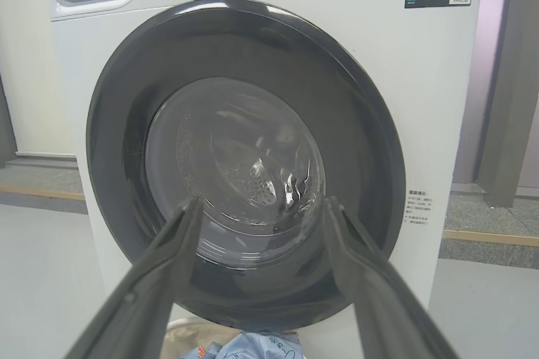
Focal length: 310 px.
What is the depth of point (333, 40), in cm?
33.7
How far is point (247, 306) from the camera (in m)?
0.475
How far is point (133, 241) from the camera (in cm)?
52.6
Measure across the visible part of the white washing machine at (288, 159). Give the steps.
Real span ≈ 58.4 cm
Opposite edges: (77, 159), (454, 159)
Apparent span = 454 − 77 = 377 px
